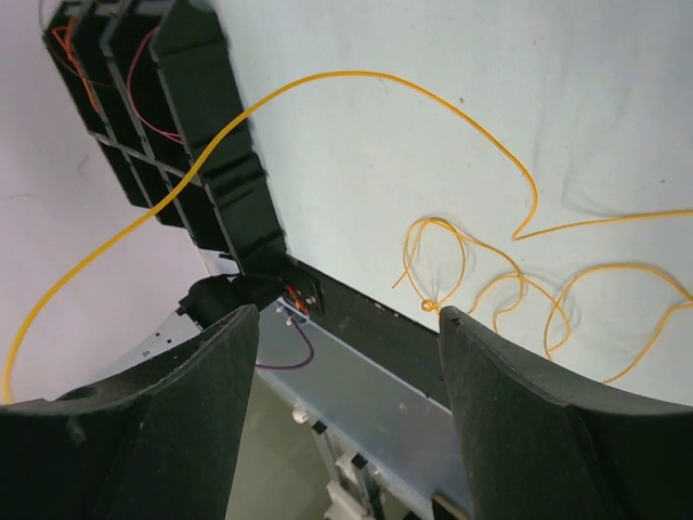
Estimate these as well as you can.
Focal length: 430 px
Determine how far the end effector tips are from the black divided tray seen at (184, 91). About 13.9 inches from the black divided tray seen at (184, 91).
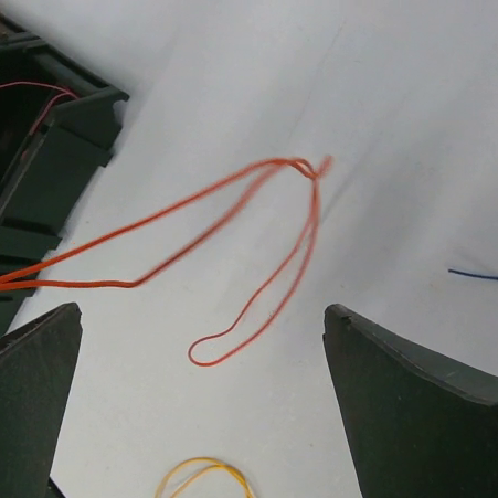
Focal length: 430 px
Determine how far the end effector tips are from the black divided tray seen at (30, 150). About 9.2 inches from the black divided tray seen at (30, 150).
